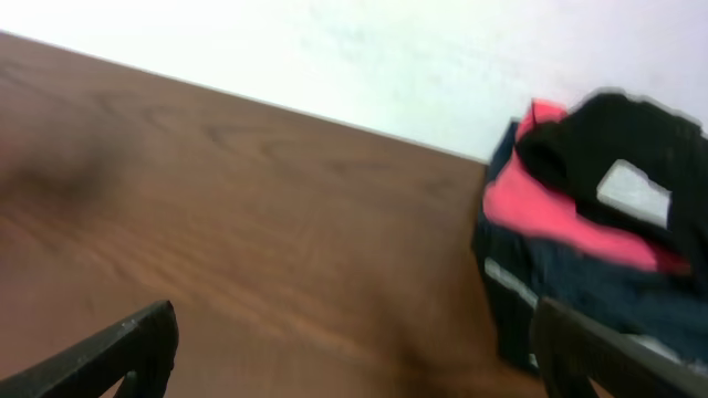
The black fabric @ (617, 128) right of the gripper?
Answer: Yep.
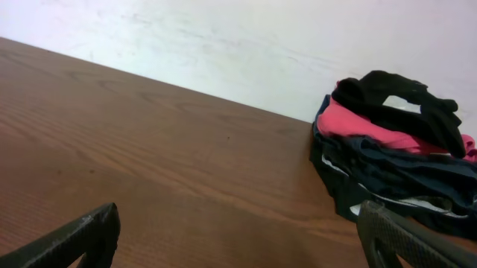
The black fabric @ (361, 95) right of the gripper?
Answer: Yep.
